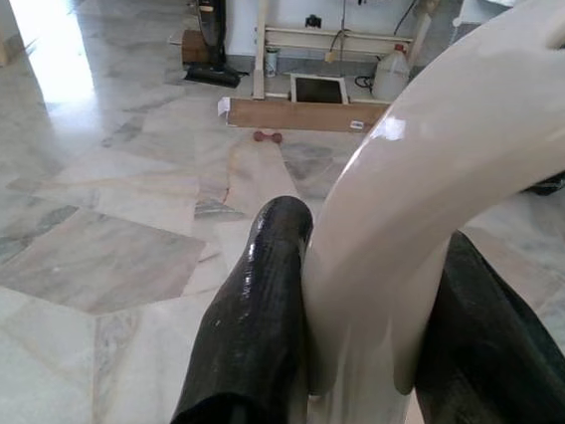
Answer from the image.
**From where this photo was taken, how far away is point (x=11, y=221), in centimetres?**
109.8 centimetres

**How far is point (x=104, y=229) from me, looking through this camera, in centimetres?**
110.4 centimetres

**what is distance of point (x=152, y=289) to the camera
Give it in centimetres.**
97.0 centimetres

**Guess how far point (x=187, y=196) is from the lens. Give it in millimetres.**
1246 millimetres

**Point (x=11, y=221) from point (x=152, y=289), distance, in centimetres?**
47.0 centimetres

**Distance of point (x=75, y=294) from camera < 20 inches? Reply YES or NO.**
NO

